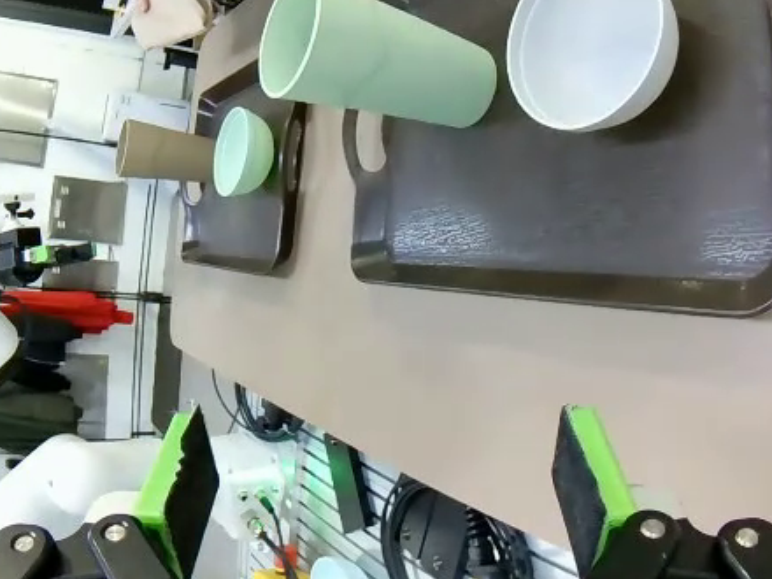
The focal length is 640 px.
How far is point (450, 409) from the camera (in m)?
0.48
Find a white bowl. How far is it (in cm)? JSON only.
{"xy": [595, 25], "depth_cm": 37.1}
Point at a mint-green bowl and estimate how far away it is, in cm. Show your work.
Location: (244, 146)
Endpoints: (240, 193), (248, 111)
Size in pixels = sqrt((248 - 240)^2 + (193 - 111)^2) = 82 px
Physical size: about 9.9 cm
Distance = focal length * physical size / size in pixels = 640 * 9.9 / 82 = 77.3 cm
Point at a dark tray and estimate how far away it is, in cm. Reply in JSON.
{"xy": [669, 209], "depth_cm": 33.6}
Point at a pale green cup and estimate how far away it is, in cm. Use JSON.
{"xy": [337, 46], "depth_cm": 37.5}
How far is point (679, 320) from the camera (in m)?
0.33
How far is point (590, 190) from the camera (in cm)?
38.6
